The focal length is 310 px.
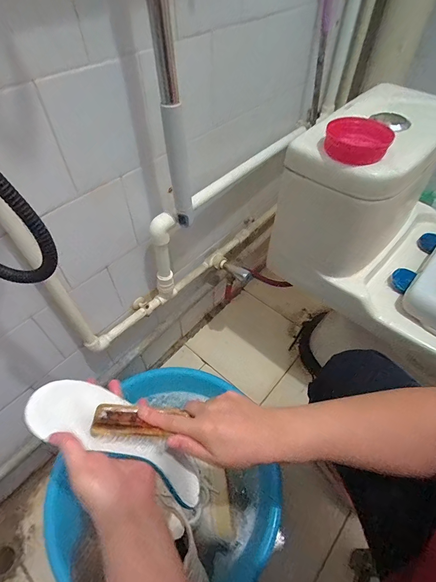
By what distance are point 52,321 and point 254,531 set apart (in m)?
0.578

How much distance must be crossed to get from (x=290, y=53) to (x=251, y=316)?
72.9cm

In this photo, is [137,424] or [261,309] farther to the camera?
[261,309]

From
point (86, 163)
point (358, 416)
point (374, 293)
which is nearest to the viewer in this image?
point (358, 416)

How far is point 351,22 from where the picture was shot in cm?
77.4

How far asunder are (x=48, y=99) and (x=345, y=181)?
0.410 meters

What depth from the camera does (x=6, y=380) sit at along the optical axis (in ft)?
1.761

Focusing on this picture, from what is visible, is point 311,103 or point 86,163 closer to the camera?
point 86,163

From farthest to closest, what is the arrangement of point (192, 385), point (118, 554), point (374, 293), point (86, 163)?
1. point (192, 385)
2. point (374, 293)
3. point (86, 163)
4. point (118, 554)

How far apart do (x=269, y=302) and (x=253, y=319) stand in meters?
0.093

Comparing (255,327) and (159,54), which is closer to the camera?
(159,54)

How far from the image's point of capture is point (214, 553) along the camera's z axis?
60.2 centimetres

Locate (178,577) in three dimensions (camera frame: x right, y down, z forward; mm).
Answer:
(-35, 253, 274)

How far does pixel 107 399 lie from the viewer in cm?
38.2

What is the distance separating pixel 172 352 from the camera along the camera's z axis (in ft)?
3.168

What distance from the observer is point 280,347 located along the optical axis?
3.234 feet

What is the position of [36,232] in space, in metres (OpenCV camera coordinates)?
(-0.166, -0.053, 0.283)

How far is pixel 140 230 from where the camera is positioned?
1.940 ft

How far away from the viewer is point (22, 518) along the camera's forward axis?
2.318 ft

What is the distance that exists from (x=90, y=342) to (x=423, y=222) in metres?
0.784

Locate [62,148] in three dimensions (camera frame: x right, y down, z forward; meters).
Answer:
(-0.207, -0.190, 0.411)

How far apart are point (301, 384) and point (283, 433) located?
0.595 m

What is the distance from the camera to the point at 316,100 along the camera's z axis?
788 mm
